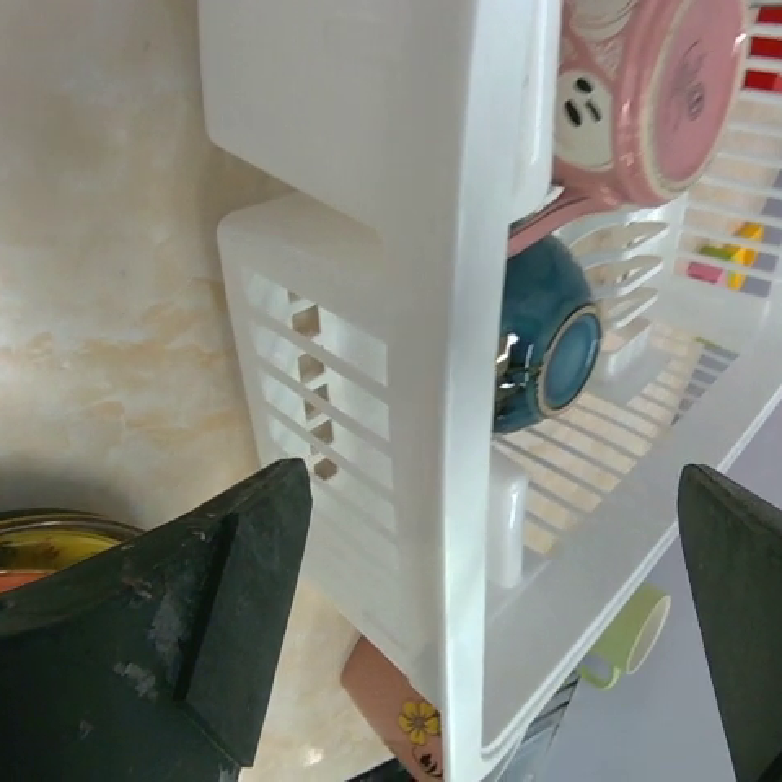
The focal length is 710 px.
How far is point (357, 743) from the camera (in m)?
0.493
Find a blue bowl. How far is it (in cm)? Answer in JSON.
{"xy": [551, 326], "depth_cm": 32.4}
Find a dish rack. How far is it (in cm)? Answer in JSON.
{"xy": [369, 93], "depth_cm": 15.9}
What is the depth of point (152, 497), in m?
0.280
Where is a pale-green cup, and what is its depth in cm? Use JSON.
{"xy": [623, 647], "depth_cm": 62.9}
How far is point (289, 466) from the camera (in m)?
0.137
